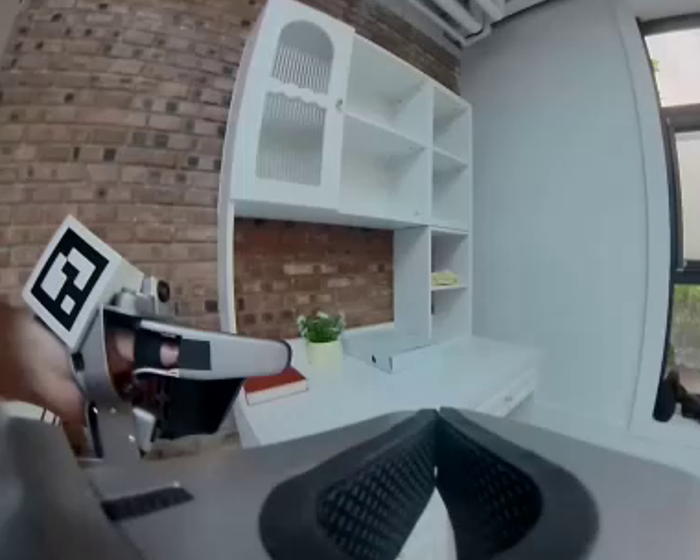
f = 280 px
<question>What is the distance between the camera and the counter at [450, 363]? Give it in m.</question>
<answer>Approximately 0.91 m</answer>
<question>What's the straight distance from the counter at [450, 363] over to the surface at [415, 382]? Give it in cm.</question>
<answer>Approximately 19 cm</answer>
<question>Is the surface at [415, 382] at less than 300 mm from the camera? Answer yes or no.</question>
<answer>No</answer>
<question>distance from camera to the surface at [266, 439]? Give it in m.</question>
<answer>Approximately 0.56 m</answer>
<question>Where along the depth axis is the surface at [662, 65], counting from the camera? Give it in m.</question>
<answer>Approximately 0.63 m</answer>
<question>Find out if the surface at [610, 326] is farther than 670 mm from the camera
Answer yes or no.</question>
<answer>Yes</answer>
